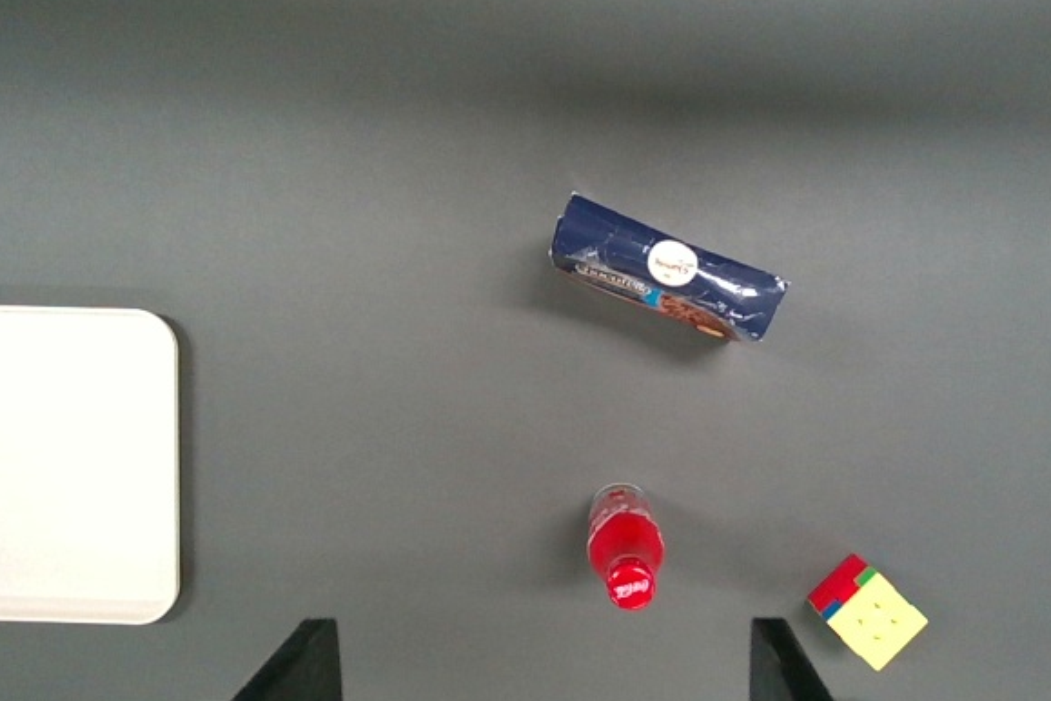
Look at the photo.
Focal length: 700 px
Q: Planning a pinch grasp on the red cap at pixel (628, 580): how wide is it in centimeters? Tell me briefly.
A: For the red cap at pixel (628, 580), the width is 2.8 cm.
